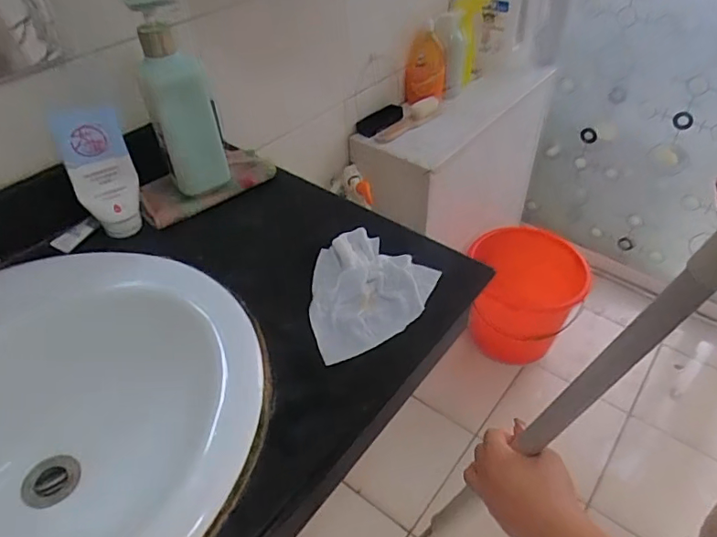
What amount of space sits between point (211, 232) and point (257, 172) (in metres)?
0.137

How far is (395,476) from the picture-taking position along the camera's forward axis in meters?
1.205

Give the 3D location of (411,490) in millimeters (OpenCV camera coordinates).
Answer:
(123, 512, 1196)

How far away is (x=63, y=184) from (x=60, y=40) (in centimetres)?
39.2

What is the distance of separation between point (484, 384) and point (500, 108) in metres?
0.708

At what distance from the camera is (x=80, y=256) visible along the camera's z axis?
667 millimetres

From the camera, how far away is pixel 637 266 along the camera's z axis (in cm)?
153.7

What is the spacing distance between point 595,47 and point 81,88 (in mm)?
1211

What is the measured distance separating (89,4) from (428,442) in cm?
108.9

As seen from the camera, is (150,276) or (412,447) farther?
(412,447)

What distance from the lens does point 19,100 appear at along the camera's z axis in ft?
2.106

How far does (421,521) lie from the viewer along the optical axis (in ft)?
3.790

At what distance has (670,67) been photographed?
1.231 metres

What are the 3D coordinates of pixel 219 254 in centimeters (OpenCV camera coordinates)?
(-17.4, -1.8, 66.9)

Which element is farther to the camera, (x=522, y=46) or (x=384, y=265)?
(x=522, y=46)

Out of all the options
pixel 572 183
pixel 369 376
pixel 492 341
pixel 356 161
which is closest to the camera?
pixel 369 376

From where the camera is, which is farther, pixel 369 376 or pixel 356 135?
pixel 356 135

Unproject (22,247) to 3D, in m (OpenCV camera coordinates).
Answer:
(-0.408, -0.026, 0.665)

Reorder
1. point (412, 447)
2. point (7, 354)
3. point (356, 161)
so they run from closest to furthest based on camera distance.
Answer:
point (7, 354) → point (356, 161) → point (412, 447)

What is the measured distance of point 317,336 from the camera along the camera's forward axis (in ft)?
1.933

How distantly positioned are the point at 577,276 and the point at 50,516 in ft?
4.127

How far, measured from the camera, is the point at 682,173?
1338mm

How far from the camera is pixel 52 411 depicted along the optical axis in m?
0.637
